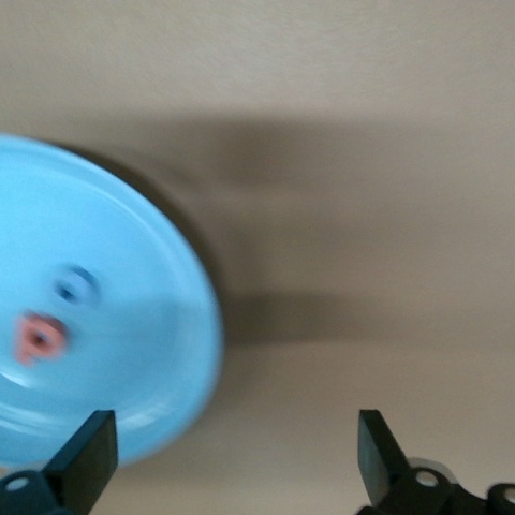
the blue plate at (x=5, y=214) left-right offset relative to the gripper (inches; count right as positive): -4.8
approach-axis distance from fingertips to the blue plate at (x=5, y=214) (inches): 2.2
Wrist camera up/down from the gripper axis toward the blue plate at (x=5, y=214): up
